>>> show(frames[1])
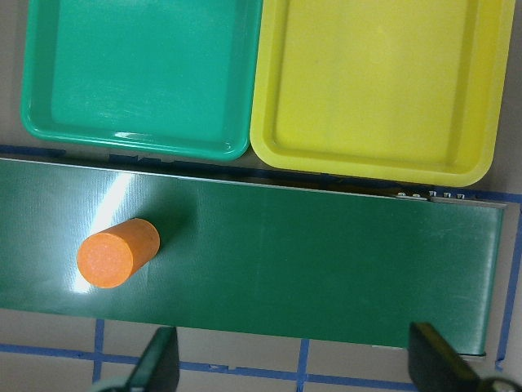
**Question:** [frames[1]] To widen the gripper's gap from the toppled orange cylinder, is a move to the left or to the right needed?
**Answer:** right

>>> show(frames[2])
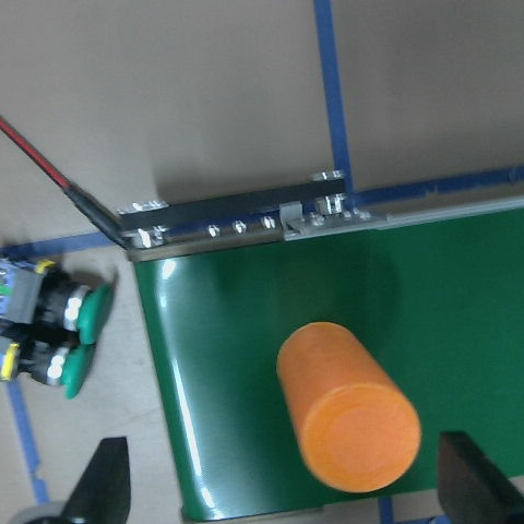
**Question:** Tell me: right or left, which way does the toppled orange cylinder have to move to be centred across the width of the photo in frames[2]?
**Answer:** left

